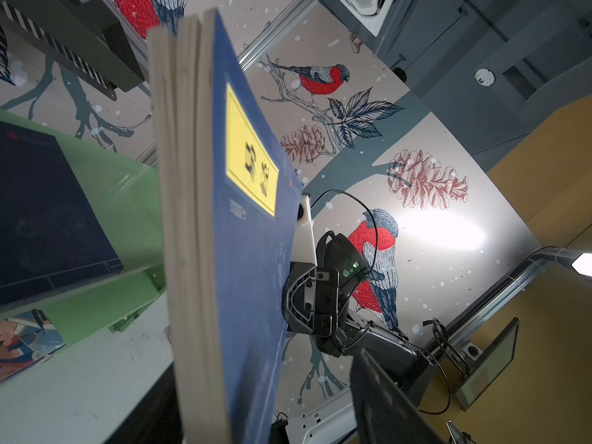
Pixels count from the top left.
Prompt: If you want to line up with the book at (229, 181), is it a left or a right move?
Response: The answer is left.

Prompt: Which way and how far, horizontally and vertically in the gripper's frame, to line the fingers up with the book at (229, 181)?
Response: Shift 11 mm left and 62 mm up.

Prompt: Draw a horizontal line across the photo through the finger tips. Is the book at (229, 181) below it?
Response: No.

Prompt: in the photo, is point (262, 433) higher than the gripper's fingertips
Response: No.

